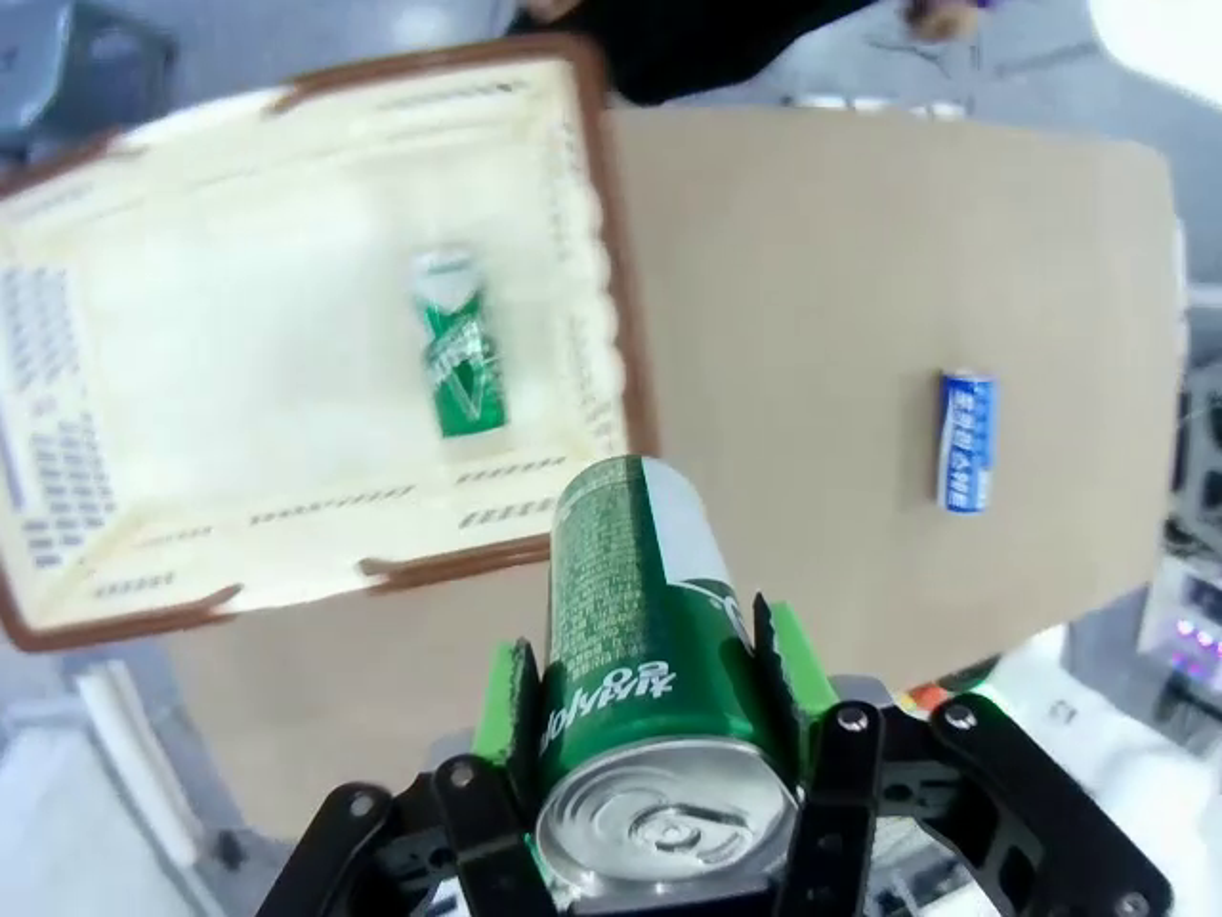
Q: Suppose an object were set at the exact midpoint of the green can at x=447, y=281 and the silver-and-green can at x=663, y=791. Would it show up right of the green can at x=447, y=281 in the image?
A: yes
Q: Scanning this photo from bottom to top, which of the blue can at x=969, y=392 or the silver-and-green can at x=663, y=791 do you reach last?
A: the blue can
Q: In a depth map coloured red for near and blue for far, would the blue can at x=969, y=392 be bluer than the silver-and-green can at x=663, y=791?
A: yes
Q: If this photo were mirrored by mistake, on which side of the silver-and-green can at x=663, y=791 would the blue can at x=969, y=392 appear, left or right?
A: left
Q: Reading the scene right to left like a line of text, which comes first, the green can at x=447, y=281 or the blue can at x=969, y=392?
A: the blue can
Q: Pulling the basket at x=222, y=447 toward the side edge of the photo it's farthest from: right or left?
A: right
